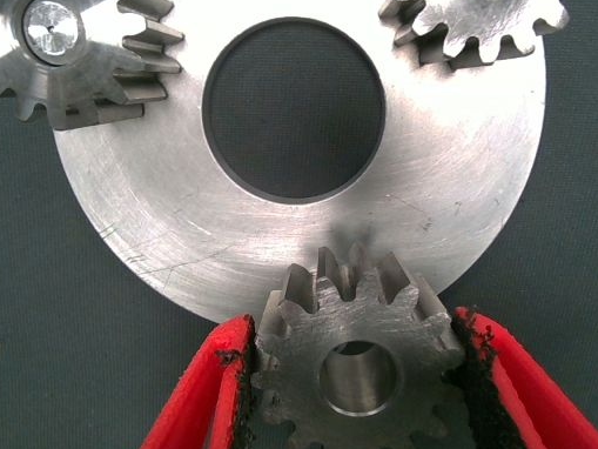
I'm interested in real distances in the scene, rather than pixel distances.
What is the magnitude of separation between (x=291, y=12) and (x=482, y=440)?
0.347 ft

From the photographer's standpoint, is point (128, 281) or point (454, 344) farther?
point (128, 281)

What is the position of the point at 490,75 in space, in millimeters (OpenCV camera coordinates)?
(51, -40, 117)

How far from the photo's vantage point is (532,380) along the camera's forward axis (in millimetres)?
73

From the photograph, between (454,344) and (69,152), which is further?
(69,152)

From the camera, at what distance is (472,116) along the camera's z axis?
4.75 inches

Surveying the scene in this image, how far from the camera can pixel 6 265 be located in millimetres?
150

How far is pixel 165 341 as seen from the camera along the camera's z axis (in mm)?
154

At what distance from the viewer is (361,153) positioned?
0.427ft

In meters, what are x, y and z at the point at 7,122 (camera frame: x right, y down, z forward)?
(-0.087, -0.030, 0.136)

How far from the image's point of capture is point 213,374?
0.08 meters

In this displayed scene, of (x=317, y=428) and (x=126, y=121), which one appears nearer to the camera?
(x=317, y=428)

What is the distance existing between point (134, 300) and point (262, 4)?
0.10m

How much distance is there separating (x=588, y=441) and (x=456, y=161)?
7.9 centimetres

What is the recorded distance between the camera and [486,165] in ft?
0.41

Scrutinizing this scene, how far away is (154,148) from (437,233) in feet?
0.28

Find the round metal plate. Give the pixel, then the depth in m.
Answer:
(286,246), 0.135 m

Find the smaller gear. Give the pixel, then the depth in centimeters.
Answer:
(357,375), 9.6 centimeters

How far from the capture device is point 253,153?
13.2 centimetres
